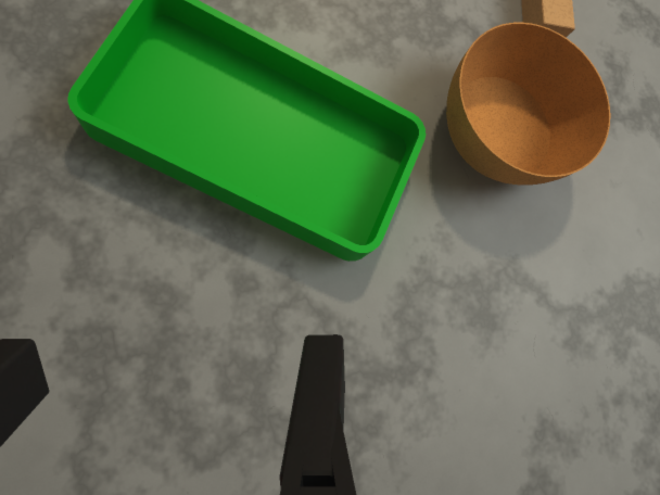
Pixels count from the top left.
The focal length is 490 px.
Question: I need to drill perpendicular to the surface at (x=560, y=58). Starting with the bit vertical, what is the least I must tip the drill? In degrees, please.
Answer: 83°

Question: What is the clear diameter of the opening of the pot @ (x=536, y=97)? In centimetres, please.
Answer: 13.5 cm

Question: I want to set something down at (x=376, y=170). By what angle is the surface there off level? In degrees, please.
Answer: 0°

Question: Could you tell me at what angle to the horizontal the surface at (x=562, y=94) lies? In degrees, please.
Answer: 70°

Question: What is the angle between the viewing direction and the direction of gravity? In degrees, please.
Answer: 16°

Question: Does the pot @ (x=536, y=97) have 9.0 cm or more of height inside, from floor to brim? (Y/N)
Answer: N

